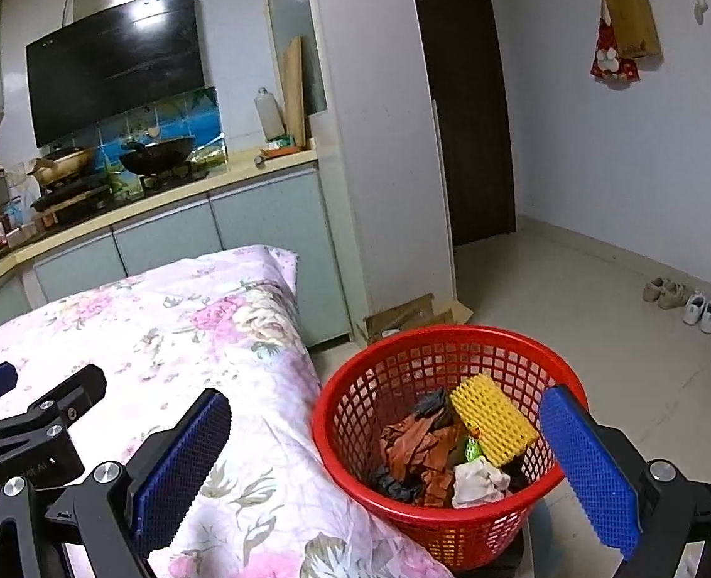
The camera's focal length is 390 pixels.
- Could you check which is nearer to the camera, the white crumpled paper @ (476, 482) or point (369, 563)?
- Point (369, 563)
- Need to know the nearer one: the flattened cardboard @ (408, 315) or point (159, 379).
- Point (159, 379)
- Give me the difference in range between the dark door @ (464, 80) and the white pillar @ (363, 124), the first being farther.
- 36.4 in
